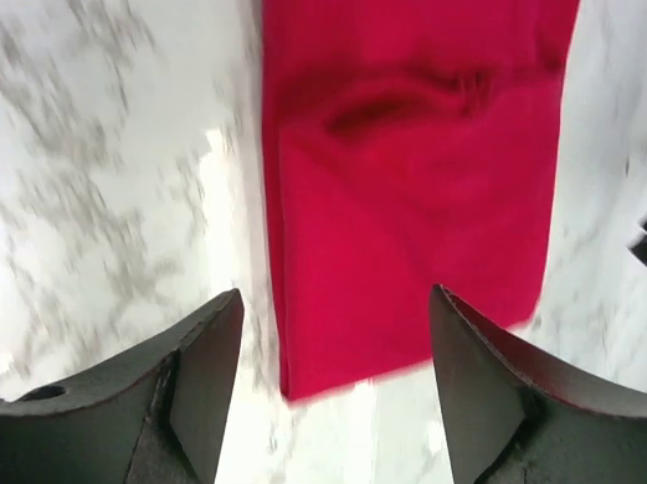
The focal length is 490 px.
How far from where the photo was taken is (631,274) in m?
0.461

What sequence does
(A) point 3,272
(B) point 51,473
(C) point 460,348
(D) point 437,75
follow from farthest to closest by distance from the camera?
(D) point 437,75
(A) point 3,272
(C) point 460,348
(B) point 51,473

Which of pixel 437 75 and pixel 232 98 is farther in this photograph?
pixel 437 75

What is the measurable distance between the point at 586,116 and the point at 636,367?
0.350 meters

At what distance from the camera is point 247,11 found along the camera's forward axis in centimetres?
21.6

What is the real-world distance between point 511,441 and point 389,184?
0.671 feet

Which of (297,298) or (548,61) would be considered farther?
(548,61)

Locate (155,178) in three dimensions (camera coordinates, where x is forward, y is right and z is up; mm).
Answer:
(223, -76, 29)

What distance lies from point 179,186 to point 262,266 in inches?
2.51

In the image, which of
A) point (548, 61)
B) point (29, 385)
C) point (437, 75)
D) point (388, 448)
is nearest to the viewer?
point (29, 385)

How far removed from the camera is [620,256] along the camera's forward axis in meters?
0.439

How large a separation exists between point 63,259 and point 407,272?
7.42 inches

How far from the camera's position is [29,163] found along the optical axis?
0.198 metres

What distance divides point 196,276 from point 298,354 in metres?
0.076

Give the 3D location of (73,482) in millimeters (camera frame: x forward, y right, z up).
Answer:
(59, -30, -29)

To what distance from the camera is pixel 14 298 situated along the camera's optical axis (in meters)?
0.214

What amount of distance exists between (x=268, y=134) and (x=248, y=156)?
0.61 inches

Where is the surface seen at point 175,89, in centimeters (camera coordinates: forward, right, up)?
(21.3, -6.5, 6.7)

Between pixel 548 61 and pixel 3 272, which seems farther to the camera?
pixel 548 61

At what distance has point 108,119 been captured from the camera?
20.6 centimetres

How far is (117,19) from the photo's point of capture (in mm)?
194

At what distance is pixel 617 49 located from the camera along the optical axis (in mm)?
339

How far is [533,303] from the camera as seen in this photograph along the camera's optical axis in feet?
1.223
